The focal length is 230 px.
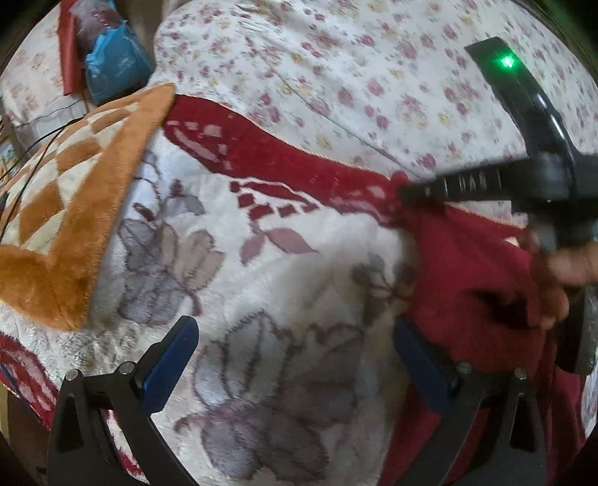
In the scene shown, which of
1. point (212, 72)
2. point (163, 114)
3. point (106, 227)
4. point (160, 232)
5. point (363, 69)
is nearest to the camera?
point (106, 227)

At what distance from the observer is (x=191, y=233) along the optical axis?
24.2 centimetres

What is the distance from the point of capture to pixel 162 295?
195mm

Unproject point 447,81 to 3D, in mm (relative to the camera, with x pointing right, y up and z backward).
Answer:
(254, 283, -240)

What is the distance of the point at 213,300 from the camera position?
0.191m

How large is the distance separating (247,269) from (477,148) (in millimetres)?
395

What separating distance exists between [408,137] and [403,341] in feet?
1.068

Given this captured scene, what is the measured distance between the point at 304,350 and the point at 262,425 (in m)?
0.063

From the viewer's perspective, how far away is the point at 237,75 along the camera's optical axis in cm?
32.5

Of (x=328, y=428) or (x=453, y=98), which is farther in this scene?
(x=453, y=98)

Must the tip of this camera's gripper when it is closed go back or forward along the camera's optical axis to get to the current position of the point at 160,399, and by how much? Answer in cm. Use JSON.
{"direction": "back", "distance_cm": 6.3}

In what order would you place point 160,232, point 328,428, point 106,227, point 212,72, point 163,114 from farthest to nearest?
point 212,72 > point 163,114 > point 160,232 > point 106,227 > point 328,428

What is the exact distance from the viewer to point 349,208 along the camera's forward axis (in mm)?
260

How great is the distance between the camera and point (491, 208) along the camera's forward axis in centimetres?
29.6

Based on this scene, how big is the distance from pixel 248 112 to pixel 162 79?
33.4 cm

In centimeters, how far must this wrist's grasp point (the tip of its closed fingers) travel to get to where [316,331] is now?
4.3

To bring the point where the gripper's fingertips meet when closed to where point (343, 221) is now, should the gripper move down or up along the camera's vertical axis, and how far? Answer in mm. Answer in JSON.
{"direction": "up", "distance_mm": 67}

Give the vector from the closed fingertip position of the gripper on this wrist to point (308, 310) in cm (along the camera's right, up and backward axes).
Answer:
(1.0, -1.3, -4.7)

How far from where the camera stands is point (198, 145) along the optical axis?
0.842ft

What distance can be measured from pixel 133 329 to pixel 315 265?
189mm

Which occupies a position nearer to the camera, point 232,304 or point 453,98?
point 232,304

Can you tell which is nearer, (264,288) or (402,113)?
(264,288)

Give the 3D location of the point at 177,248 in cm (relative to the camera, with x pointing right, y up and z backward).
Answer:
(-13.0, 0.2, -22.9)

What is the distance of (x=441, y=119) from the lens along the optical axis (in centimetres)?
26.8

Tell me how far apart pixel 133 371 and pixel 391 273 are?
20.8 centimetres

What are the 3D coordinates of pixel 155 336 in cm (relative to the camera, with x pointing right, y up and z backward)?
(-12.7, -7.7, -16.8)

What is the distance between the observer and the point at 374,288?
0.190 meters
